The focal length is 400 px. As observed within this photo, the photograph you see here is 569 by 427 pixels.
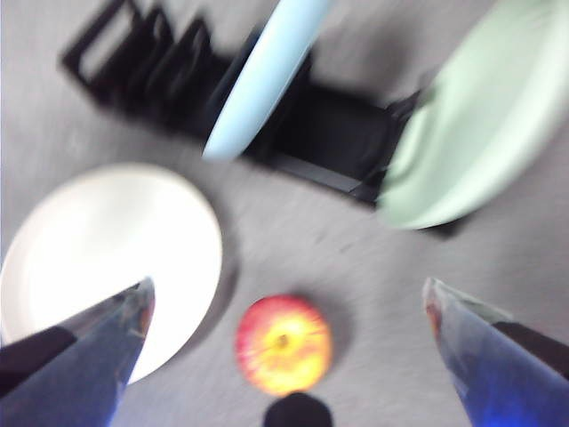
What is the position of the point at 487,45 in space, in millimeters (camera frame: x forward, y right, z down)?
(317, 154, -131)

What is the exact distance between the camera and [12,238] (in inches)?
15.97

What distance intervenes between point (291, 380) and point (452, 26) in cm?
40.5

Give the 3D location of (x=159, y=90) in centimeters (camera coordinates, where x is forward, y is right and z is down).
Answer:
(38.5, -12.6, -11.7)

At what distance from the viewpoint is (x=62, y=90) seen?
1.567 feet

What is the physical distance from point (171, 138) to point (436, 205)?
0.297 meters

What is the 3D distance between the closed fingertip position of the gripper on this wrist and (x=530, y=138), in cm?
15.9

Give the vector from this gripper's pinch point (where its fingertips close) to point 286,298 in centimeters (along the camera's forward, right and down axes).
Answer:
(15.9, -0.3, 3.7)

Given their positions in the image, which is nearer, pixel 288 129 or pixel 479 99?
pixel 479 99

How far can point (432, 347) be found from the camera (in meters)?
0.095

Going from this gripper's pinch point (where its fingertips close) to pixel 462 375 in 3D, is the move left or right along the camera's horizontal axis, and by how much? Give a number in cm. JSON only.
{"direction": "right", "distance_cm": 3.6}

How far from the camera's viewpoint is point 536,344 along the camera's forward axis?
7.0 cm

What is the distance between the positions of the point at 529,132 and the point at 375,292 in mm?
183

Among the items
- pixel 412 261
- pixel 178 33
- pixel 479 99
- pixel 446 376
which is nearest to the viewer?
pixel 446 376

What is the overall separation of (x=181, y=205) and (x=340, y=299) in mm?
169

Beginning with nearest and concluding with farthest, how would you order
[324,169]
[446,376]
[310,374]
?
[446,376] → [310,374] → [324,169]

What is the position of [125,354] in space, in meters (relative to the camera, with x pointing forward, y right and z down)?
(0.087, -0.036, 0.031)

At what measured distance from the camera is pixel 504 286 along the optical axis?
13.13 inches

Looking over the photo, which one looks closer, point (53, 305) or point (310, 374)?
point (310, 374)

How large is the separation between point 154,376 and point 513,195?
14.12 inches

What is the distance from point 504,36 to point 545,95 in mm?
125

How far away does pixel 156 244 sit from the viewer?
0.377 m

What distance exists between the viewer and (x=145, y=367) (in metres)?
0.090

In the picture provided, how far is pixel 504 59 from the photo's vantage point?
28.6 centimetres

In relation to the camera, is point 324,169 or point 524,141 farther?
point 324,169

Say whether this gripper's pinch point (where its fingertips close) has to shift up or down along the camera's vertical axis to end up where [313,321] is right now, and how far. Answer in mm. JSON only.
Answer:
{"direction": "down", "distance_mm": 51}

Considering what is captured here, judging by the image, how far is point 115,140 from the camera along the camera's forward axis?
441mm
